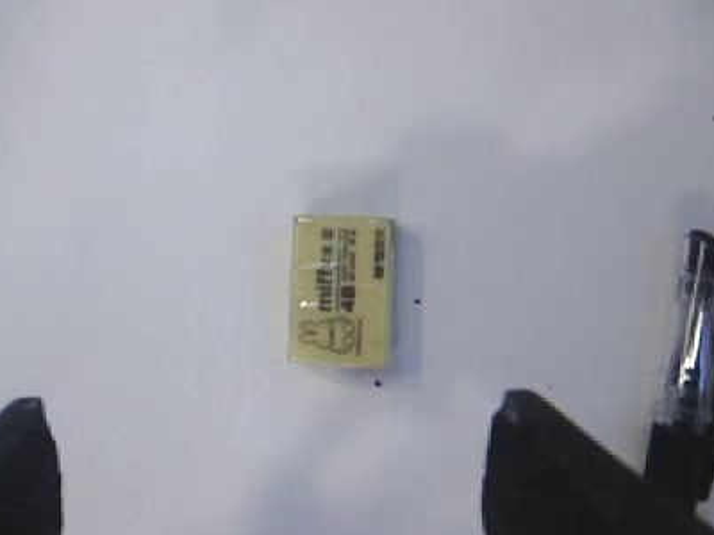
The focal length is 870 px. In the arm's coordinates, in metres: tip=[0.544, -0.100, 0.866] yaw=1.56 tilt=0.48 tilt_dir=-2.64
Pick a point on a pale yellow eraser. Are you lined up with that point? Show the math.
Pale yellow eraser: at (345, 295)
Where the gripper would land: (336, 351)
Error right in the picture ≈ 0.002 m
Error up in the picture ≈ 0.012 m
Picture right, in the arm's axes = (cos(yaw), sin(yaw)) = (cos(1.56), sin(1.56)) = (0.011, 1.000)
Picture up, in the arm's axes = (-sin(yaw), cos(yaw)) = (-1.000, 0.011)
Move = error right × picture right + error up × picture up = 0.002 × (0.011, 1.000) + 0.012 × (-1.000, 0.011) = (-0.012, 0.002) m
Goal = tip + move = (0.544, -0.100) + (-0.012, 0.002) = (0.532, -0.098) m
Distance to move = √((-0.012)² + 0.002²) = 0.012 m
Lined up (within 0.02 m)? 0.012 < 0.02, so yes
